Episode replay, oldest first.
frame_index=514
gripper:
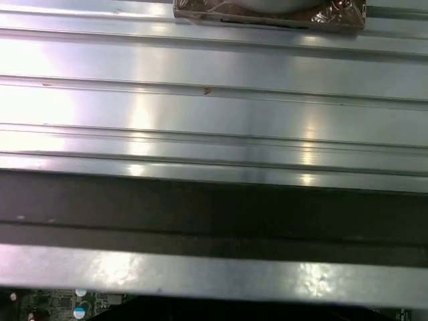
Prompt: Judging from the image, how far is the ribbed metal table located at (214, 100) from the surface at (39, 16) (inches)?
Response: 6.4 inches

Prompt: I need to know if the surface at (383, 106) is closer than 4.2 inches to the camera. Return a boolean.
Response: false

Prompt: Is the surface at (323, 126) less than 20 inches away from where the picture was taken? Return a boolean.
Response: true

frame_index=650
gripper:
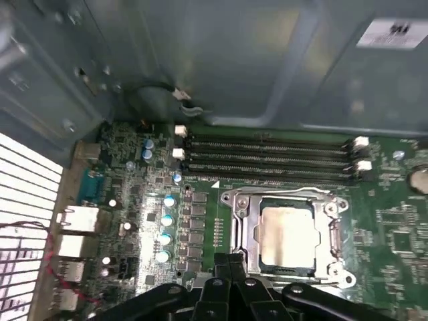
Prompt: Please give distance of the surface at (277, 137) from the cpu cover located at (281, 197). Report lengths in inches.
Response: 2.1 inches

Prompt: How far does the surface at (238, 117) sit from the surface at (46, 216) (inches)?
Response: 6.3 inches

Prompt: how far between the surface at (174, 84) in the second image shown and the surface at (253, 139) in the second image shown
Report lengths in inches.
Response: 3.3 inches

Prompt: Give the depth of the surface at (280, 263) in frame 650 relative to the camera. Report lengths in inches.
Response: 7.6 inches

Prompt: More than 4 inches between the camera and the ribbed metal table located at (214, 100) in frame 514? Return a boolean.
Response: true

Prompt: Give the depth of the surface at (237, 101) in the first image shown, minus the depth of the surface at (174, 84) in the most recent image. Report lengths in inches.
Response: 1.5 inches

